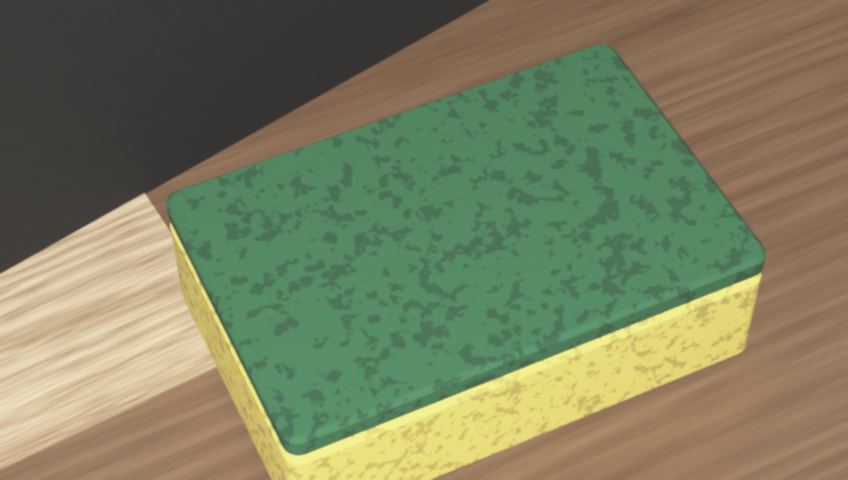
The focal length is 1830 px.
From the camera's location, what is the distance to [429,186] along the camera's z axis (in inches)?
14.75

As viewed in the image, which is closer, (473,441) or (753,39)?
(473,441)

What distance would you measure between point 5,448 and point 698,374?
14.5 cm

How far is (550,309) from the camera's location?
35.5cm

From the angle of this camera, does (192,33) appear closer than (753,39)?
Yes

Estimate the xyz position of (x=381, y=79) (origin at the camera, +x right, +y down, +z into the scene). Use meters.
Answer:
(-0.010, -0.039, 0.441)

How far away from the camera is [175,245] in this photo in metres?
0.38

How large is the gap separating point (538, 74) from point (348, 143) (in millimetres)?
45

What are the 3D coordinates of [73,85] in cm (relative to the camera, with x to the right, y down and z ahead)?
(-7.3, -3.2, 38.1)

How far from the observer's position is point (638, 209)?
370 millimetres

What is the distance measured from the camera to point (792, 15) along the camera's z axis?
454 millimetres

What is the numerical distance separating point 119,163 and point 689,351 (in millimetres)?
132

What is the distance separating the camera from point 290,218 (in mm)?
369

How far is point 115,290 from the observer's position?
1.314 ft

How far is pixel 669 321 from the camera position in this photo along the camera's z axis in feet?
1.19

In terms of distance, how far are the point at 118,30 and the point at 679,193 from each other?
0.12m

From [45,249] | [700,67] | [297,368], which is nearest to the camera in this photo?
[297,368]
